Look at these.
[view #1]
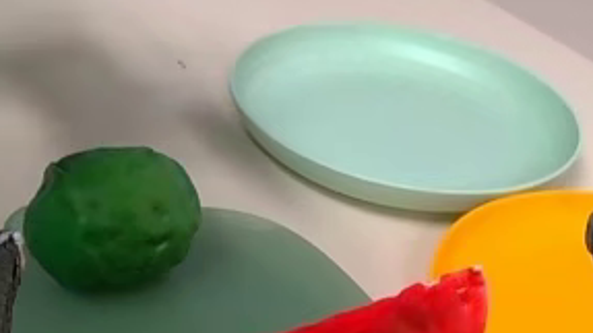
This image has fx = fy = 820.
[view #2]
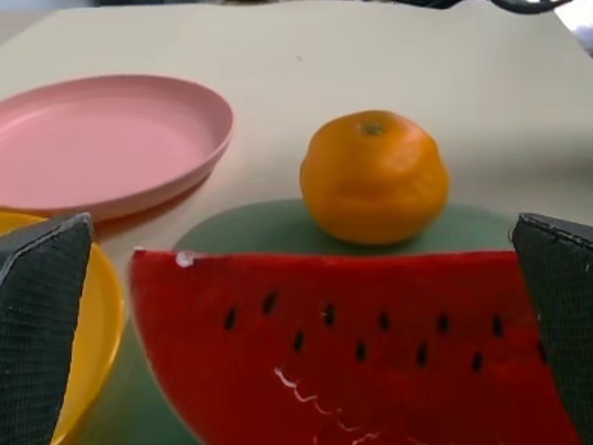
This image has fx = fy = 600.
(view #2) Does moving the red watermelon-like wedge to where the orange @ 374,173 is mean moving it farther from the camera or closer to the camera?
farther
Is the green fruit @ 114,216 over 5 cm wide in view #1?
yes
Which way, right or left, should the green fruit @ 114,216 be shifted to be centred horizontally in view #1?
right
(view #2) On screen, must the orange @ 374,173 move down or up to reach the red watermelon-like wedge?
down
